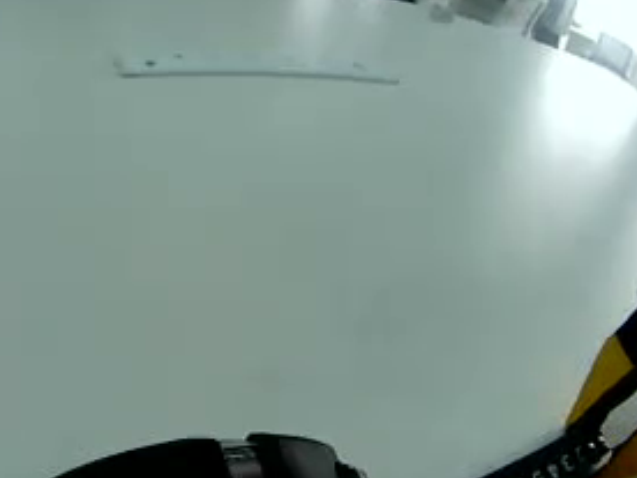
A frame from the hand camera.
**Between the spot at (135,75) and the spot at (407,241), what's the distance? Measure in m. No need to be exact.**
0.28m.

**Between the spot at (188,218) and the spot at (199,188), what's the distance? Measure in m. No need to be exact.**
0.03m.

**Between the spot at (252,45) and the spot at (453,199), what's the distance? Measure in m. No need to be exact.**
0.31m.

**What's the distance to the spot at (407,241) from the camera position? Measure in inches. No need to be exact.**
11in.

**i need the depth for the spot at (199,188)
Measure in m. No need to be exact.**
0.28m.

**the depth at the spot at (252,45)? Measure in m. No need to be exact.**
0.52m.

